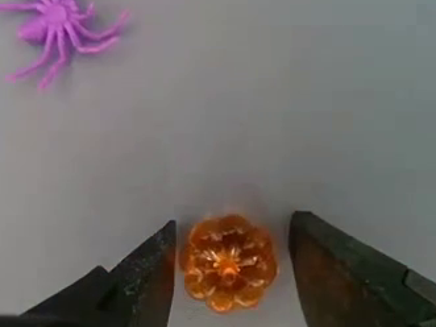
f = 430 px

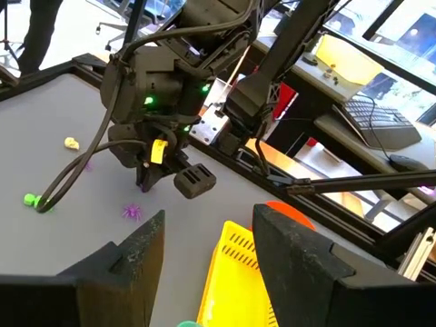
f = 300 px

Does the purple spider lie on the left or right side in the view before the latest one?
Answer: Left
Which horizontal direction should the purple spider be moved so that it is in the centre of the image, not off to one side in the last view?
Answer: Right
